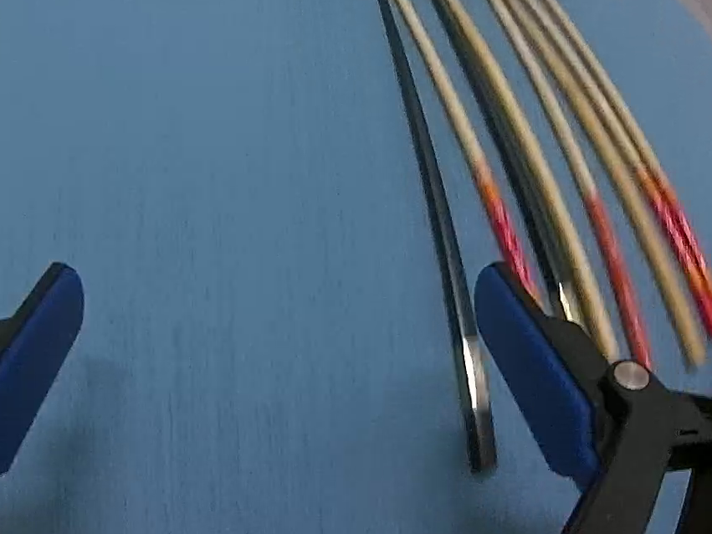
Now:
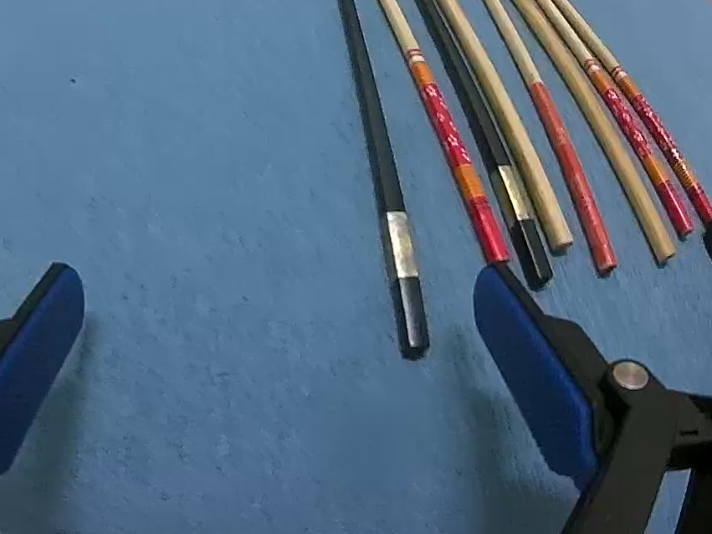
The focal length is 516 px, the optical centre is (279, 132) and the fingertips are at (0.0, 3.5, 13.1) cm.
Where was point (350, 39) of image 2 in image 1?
[415, 130]
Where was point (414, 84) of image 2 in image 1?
[471, 175]
